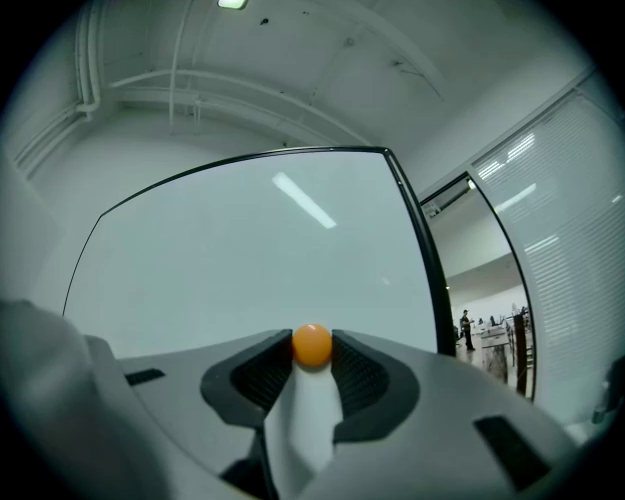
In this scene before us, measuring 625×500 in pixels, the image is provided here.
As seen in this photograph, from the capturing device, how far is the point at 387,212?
0.161m

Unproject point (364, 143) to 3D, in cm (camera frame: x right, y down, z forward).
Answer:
(66.5, -137.0, 165.7)

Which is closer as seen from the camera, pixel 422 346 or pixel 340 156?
pixel 422 346

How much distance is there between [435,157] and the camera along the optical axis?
1.014 m

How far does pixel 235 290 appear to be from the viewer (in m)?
0.133

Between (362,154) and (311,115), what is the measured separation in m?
1.917

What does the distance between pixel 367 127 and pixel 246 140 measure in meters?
1.520

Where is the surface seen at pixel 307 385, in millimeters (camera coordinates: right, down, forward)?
(-4, 106, 94)

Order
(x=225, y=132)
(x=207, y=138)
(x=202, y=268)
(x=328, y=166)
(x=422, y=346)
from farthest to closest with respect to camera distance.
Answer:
(x=225, y=132) > (x=207, y=138) > (x=328, y=166) > (x=202, y=268) > (x=422, y=346)

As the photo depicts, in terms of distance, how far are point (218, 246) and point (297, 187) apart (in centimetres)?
12.0

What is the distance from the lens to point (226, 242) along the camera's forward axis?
157 mm

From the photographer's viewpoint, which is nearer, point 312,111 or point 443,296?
point 443,296

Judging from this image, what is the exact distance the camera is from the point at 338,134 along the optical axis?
164.7 cm

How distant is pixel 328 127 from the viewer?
1578 mm

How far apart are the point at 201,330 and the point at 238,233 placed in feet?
0.358

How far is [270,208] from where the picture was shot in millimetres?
173

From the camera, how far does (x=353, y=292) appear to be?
0.126 metres

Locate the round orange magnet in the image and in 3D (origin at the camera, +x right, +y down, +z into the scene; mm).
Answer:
(313, 344), at (1, 73, 105)
